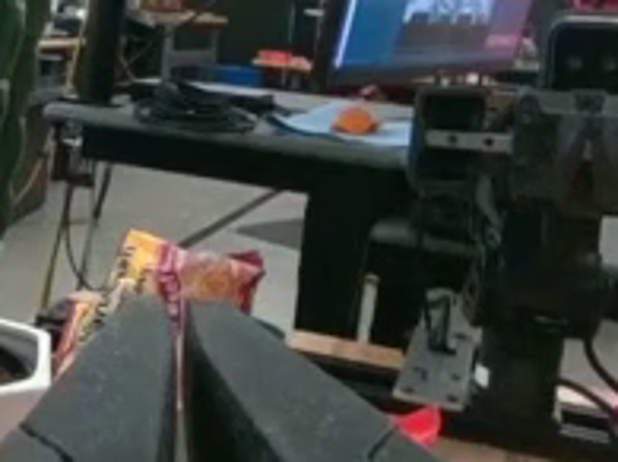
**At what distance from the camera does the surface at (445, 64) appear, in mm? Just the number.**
1324

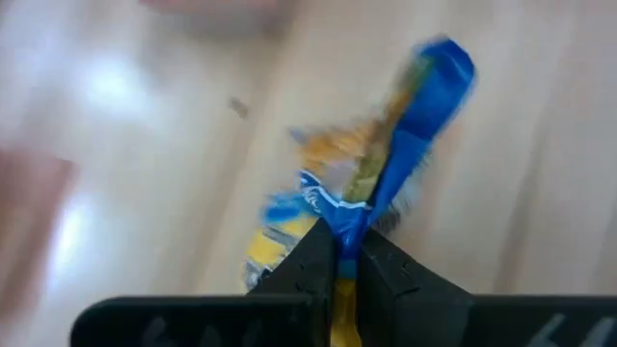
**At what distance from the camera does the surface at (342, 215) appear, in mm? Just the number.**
94

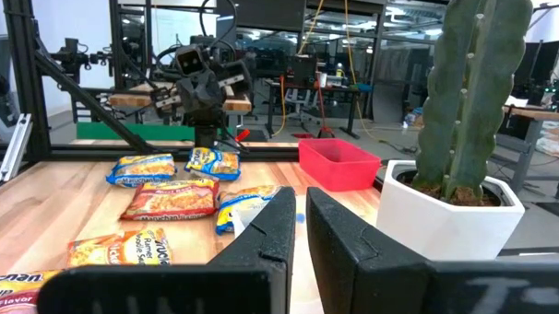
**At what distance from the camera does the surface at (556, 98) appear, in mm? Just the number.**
2856

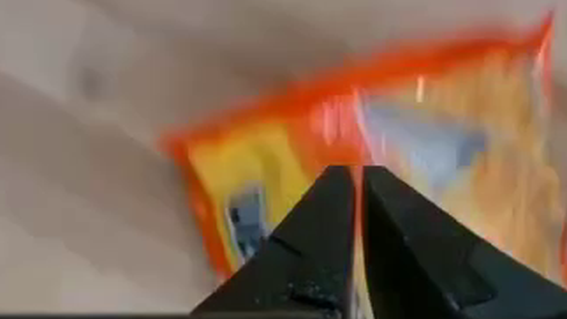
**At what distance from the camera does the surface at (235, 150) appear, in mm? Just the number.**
180

